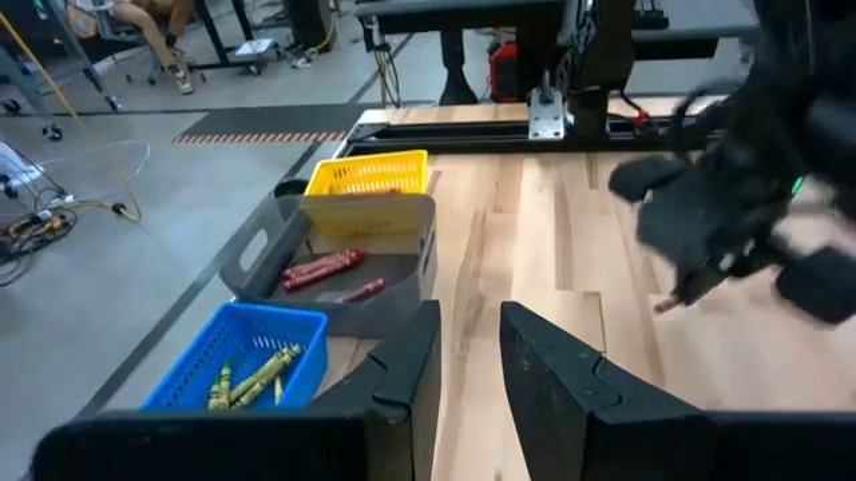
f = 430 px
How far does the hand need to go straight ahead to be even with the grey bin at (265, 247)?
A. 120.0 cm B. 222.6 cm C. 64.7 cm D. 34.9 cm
D
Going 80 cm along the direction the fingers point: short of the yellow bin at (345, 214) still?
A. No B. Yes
A
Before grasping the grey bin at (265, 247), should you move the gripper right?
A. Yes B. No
B
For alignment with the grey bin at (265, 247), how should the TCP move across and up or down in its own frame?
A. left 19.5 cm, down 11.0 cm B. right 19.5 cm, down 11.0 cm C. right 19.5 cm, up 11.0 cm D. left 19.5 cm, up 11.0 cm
A
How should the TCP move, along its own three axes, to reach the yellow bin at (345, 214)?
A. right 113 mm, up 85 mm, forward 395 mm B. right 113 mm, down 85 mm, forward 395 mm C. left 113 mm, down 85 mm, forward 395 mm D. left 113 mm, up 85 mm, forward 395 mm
C
